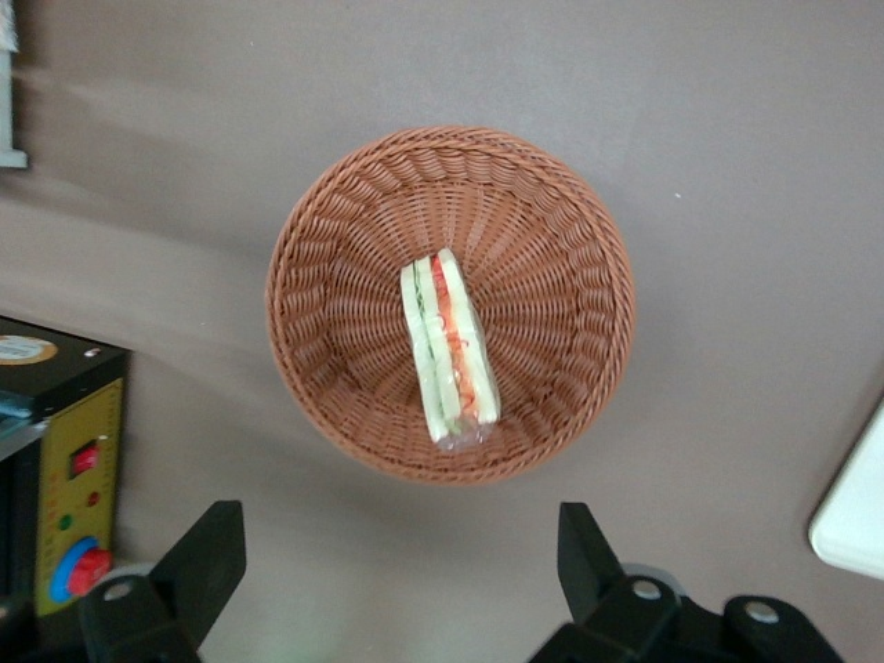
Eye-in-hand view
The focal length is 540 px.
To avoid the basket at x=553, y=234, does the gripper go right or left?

left

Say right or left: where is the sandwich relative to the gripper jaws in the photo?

right

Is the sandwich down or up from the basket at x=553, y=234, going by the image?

down

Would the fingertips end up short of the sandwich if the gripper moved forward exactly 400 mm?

no

